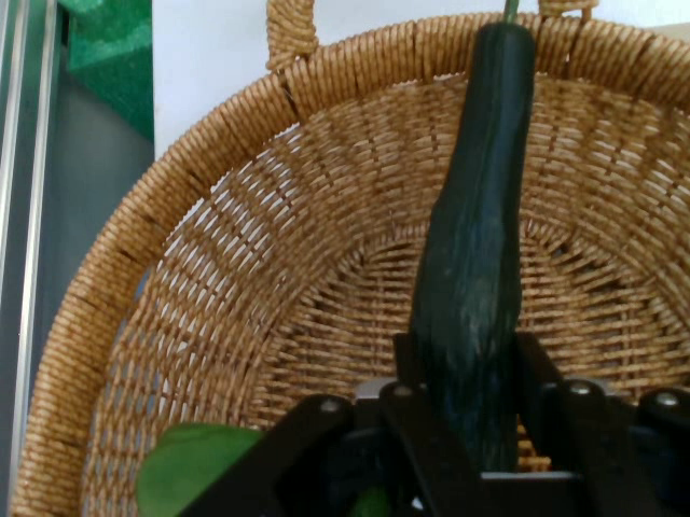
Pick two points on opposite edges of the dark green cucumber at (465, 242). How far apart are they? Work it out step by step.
True span ~ 2.5 cm
Edge pixels: (426, 241), (518, 245)
Span in pixels = sqrt((518 - 426)**2 + (245 - 241)**2) = 92 px
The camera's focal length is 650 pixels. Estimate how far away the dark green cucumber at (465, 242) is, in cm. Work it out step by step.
Distance = focal length * true span / span in pixels = 650 * 2.5 / 92 = 17.7 cm
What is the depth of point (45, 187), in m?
0.471
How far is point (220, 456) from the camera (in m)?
0.195
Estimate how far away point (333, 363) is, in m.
0.264
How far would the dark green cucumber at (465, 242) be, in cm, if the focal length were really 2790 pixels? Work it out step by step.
Distance = focal length * true span / span in pixels = 2790 * 2.5 / 92 = 75.8 cm
